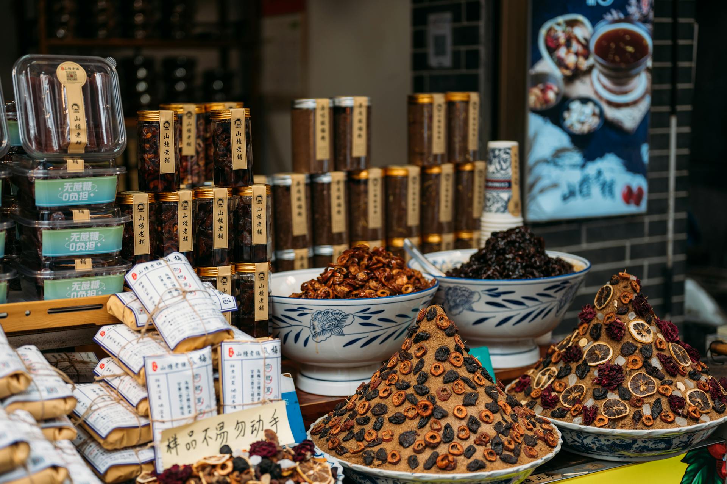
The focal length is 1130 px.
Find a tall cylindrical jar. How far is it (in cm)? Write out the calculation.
Pixel: (402, 206)
Opposite edges: (400, 255), (403, 165)
Size in the image = √((403 - 400)² + (255 - 165)²) = 90 px
Real size ≈ 16.9 cm
Distance from the camera = focal length × real size / size in the image = 1130 × 16.9 / 90 = 212.2 cm
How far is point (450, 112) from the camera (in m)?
2.197
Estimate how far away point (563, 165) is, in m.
2.767
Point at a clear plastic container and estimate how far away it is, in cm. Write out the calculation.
Pixel: (71, 233)
Opposite edges: (20, 237), (122, 230)
Size in the image = √((122 - 20)² + (237 - 230)²) = 102 px
Real size ≈ 13.7 cm
Distance from the camera = focal length × real size / size in the image = 1130 × 13.7 / 102 = 151.8 cm
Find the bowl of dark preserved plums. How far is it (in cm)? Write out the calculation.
Pixel: (507, 292)
Opposite edges: (432, 301), (580, 286)
Size in the image = √((580 - 432)² + (301 - 286)²) = 149 px
Real size ≈ 25.6 cm
Distance from the camera = focal length × real size / size in the image = 1130 × 25.6 / 149 = 194.1 cm
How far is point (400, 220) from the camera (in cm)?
212.0
